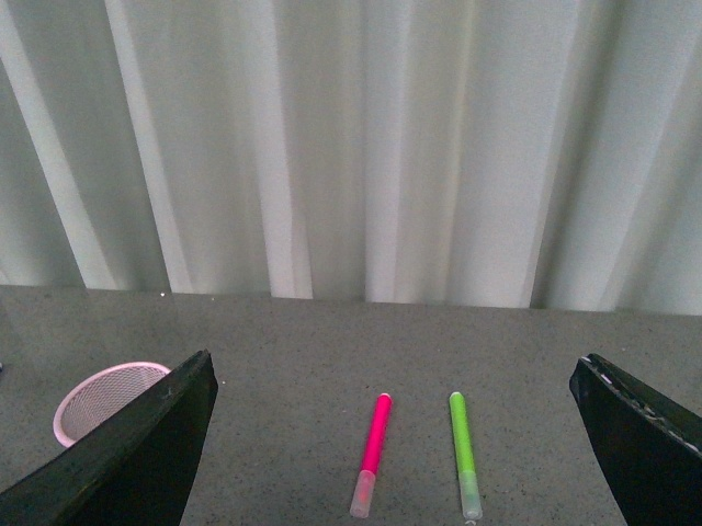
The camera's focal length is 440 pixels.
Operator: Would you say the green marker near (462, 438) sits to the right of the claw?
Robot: yes
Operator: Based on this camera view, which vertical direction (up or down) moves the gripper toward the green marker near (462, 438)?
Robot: down
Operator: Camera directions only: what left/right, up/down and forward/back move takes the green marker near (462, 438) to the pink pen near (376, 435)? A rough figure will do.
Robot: 8 centimeters left, 0 centimeters up, 0 centimeters forward
